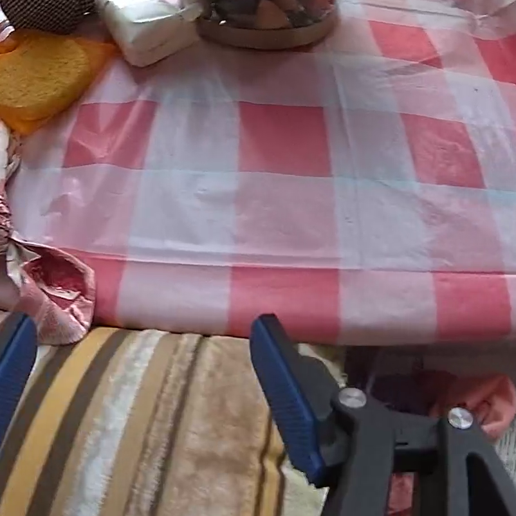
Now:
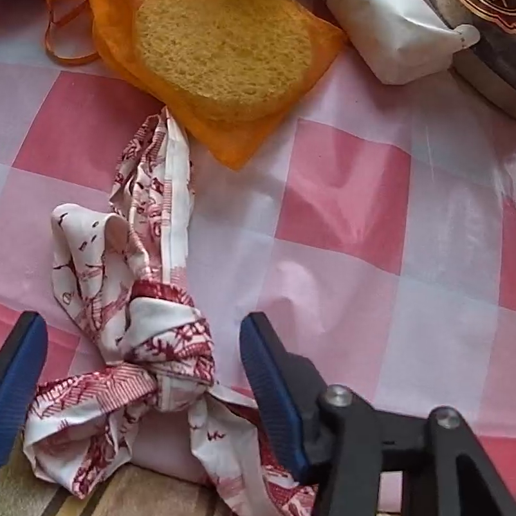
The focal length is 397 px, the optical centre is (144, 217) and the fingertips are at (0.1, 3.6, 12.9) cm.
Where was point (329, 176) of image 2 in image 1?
[95, 128]
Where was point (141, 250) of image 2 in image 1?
out of view
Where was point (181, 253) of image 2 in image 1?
out of view
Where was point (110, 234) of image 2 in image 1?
out of view
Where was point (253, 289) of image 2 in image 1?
[50, 195]
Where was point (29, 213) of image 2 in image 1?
out of view
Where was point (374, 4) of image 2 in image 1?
[118, 22]
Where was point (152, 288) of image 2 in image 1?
out of view
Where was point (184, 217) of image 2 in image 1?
[1, 162]
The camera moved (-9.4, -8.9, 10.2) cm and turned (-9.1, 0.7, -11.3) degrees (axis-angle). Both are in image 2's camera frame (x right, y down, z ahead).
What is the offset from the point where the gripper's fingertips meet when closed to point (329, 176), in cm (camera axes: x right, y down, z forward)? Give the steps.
In image 1: (95, 128)
Lens distortion: too large to triangulate
Depth by eye ≈ 14.6 cm
Right of the camera ≈ 7.4 cm
Down from the camera ≈ -1.6 cm
From the fingertips = (right, down, depth) - fingertips = (7.4, -1.6, 14.6) - (0.1, 3.6, 12.9) = (7.3, -5.2, 1.7) cm
Between the fingers? no
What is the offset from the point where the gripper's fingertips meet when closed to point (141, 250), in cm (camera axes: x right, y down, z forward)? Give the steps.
In image 1: out of view, so can't triangulate
Depth by eye ≈ 12.0 cm
Right of the camera = (x - centre x) * depth / focal length = (141 - 144) * 12.0 / 397 = -0.1 cm
Down from the camera = (y - centre y) * depth / focal length = (250 - 217) * 12.0 / 397 = 1.0 cm
From the fingertips = (right, down, depth) - fingertips = (-0.1, 1.0, 12.0) - (0.1, 3.6, 12.9) = (-0.2, -2.6, -0.9) cm
Between the fingers? no
